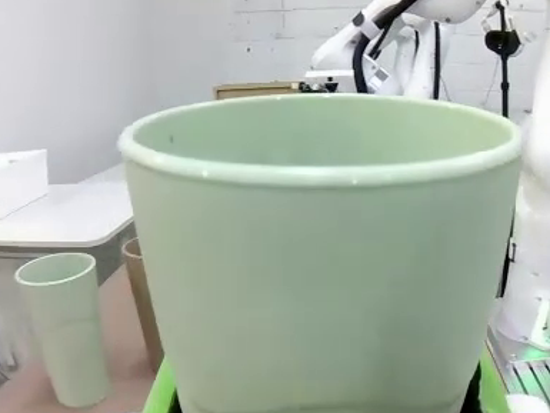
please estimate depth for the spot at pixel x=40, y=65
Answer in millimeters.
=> Approx. 2140 mm
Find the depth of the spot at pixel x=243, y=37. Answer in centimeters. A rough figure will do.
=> Approx. 350 cm
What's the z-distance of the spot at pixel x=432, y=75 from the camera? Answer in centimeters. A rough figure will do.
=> Approx. 183 cm
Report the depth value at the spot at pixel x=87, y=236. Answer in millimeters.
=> Approx. 1154 mm
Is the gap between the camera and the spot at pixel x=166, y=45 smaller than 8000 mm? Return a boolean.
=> True
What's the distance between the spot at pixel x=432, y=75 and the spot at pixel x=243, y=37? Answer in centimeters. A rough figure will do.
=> Approx. 198 cm
